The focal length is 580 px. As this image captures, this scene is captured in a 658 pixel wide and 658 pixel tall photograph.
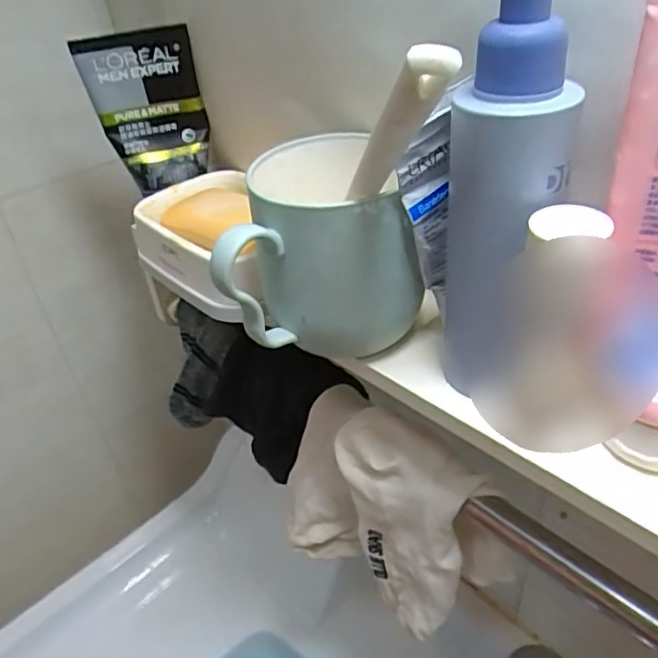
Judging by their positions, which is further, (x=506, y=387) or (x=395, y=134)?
(x=506, y=387)

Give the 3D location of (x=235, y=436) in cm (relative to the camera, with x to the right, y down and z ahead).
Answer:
(-10.8, 12.5, 67.1)

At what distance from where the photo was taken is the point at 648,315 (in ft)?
0.661

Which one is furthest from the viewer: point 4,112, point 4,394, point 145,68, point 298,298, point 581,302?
point 4,394

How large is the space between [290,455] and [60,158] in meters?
0.346

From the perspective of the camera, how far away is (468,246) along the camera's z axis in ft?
0.744

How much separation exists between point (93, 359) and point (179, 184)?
301mm

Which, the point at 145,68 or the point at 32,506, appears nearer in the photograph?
the point at 145,68

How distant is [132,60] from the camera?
0.376 m

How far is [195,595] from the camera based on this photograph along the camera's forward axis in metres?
0.596

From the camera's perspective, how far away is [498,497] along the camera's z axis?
0.298 m

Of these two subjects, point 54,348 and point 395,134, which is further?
point 54,348

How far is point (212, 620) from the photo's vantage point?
583 millimetres

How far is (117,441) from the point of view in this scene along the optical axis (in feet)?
2.244

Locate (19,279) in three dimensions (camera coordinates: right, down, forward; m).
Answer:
(-0.290, -0.047, 0.531)

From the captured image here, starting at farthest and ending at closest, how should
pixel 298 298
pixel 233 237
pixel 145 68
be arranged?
pixel 145 68
pixel 298 298
pixel 233 237

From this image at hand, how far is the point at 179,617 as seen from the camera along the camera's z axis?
1.913 ft

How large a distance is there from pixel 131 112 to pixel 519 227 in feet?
0.991

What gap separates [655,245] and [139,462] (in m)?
0.656

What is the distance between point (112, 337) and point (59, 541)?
0.835 feet

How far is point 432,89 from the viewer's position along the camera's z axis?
16.5 centimetres

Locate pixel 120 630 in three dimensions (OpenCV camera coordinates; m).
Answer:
(-0.205, 0.297, 0.569)

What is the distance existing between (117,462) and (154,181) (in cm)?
41.4
